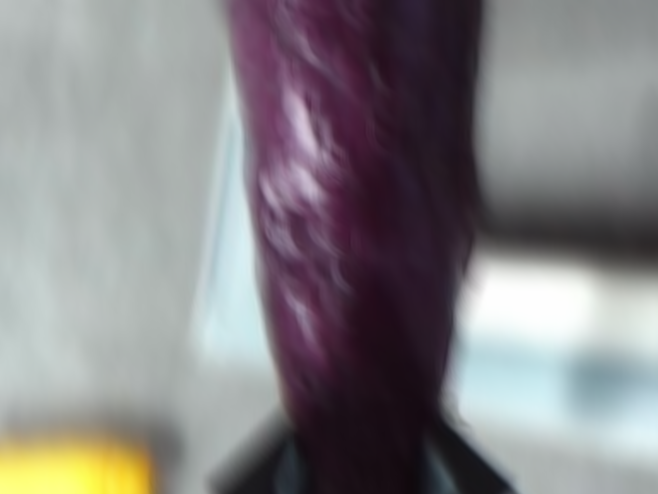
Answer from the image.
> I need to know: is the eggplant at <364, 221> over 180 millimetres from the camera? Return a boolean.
false
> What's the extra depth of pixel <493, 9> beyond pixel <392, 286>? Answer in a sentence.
That's about 164 millimetres.
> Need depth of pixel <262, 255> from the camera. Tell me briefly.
About 109 millimetres.
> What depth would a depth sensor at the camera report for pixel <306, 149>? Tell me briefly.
Roughly 98 millimetres.
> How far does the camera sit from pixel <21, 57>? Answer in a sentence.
Its depth is about 422 millimetres.
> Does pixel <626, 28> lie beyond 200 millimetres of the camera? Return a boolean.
true
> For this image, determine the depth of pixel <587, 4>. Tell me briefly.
Looks like 248 millimetres.
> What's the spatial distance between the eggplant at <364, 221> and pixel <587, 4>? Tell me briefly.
Approximately 184 millimetres.
